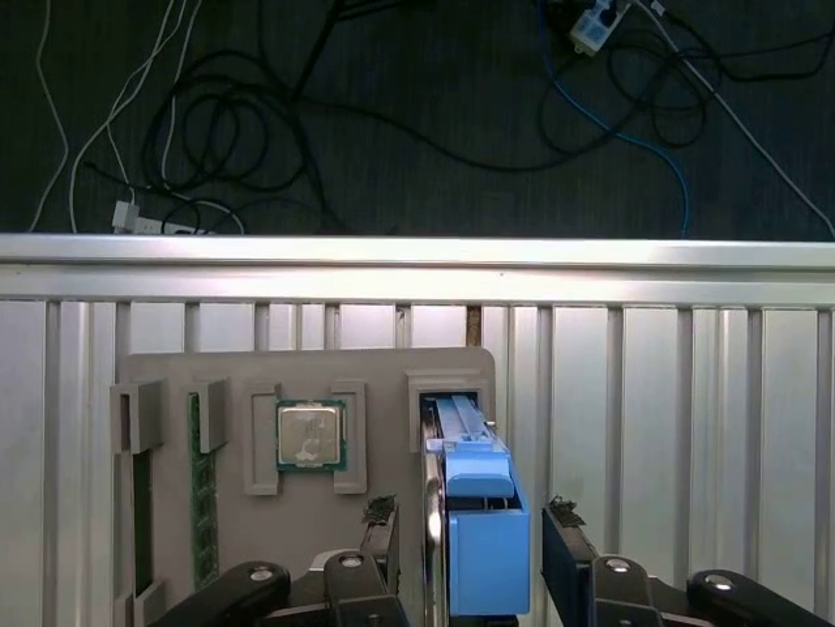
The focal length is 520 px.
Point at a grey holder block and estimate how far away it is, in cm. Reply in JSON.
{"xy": [352, 480], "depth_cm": 27.2}
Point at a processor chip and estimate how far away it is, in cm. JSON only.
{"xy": [308, 425], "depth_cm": 26.9}
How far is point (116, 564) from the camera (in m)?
0.289
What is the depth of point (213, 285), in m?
0.291
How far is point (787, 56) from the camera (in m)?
1.111
